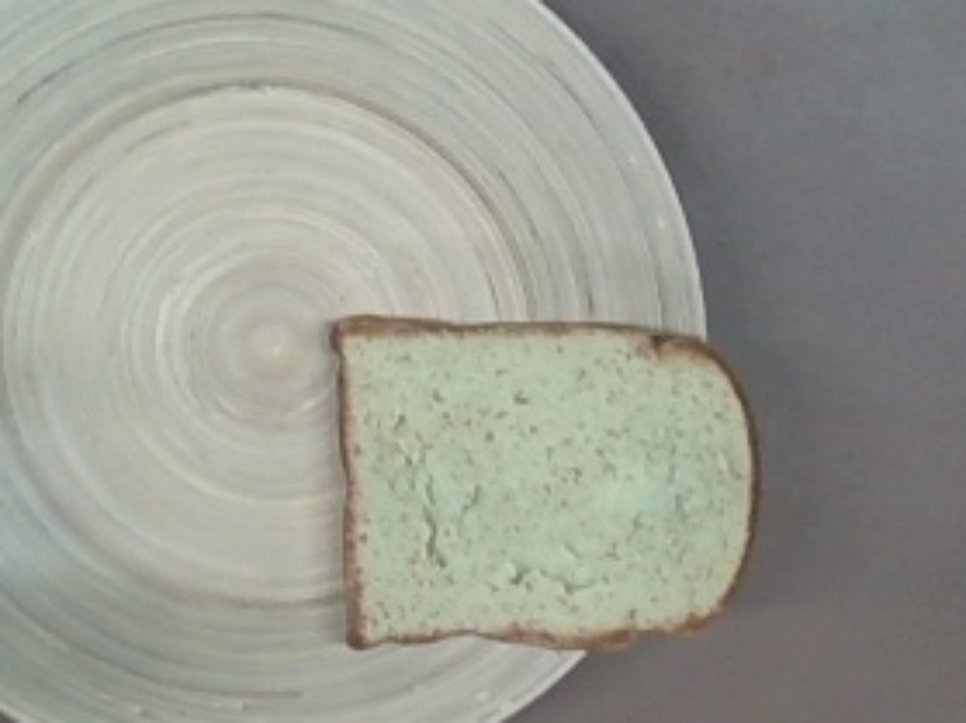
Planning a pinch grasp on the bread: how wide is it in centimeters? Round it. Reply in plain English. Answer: About 14 cm across.
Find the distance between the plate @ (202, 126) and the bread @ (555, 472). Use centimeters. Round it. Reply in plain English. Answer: Roughly 17 cm.
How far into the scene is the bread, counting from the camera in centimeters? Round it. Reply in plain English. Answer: Estimated at 45 cm.
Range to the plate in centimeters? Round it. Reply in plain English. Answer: About 46 cm.
